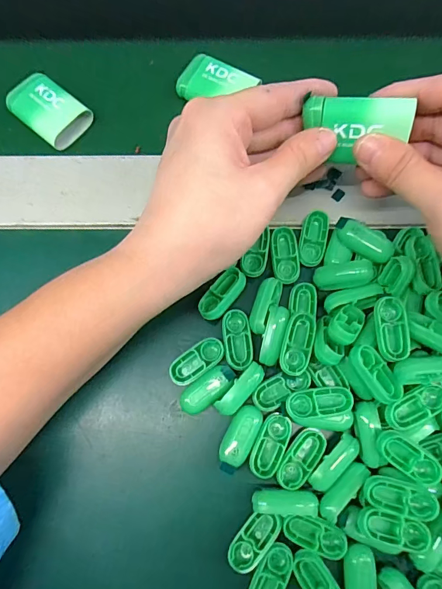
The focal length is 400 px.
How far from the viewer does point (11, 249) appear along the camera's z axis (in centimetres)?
25.4

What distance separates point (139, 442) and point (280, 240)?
0.469ft

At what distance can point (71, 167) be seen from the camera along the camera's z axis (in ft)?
0.844

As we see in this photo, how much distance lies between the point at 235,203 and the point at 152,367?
0.110 metres

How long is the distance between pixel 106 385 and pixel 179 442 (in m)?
0.052

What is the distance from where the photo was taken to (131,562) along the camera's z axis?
21.6cm

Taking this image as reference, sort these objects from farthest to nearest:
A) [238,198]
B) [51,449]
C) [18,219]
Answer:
[18,219], [51,449], [238,198]

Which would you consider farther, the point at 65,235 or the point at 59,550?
the point at 65,235

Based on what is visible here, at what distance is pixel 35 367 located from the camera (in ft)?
0.547

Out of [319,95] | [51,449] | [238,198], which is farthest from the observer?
[51,449]

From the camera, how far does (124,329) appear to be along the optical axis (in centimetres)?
17.9

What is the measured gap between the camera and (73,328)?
0.168 metres

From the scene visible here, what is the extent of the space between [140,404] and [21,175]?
165 mm

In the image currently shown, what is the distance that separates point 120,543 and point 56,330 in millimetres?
132

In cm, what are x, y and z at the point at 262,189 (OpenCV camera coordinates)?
(1.8, -4.6, 17.4)

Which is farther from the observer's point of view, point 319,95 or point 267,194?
point 319,95

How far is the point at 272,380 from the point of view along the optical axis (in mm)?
224

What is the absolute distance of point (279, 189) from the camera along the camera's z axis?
0.181 metres

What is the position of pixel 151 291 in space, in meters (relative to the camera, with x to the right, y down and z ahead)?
(-0.030, -0.001, 0.172)

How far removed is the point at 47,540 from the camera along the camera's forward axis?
0.213m

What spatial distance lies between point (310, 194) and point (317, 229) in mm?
26

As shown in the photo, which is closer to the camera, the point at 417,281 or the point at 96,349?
the point at 96,349

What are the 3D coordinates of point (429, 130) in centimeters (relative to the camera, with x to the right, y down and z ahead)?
(10.4, -8.2, 20.0)
